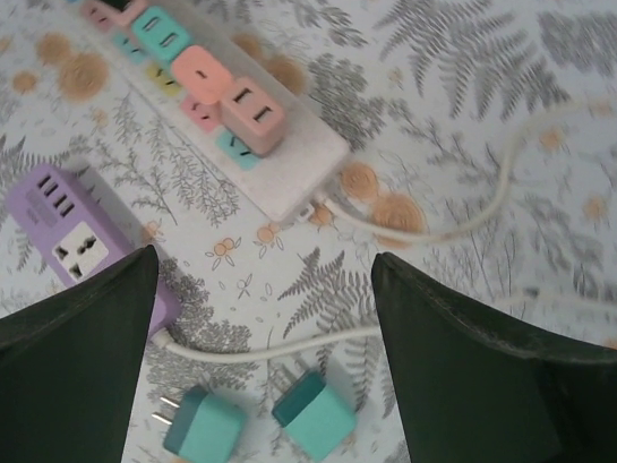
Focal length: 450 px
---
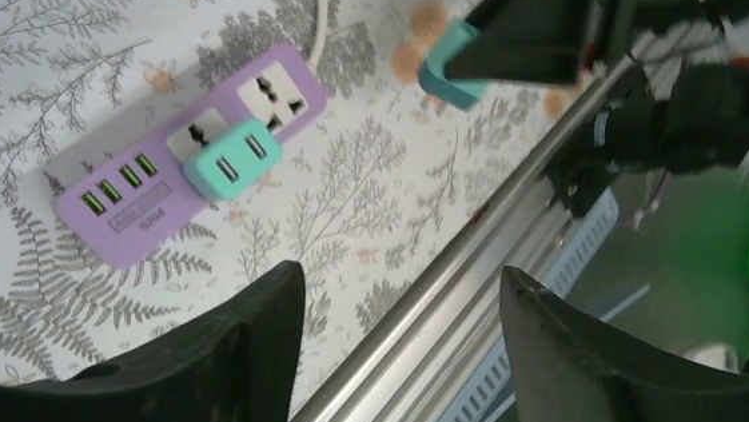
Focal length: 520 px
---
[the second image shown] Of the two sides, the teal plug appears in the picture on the left.
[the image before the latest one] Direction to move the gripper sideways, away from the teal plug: right.
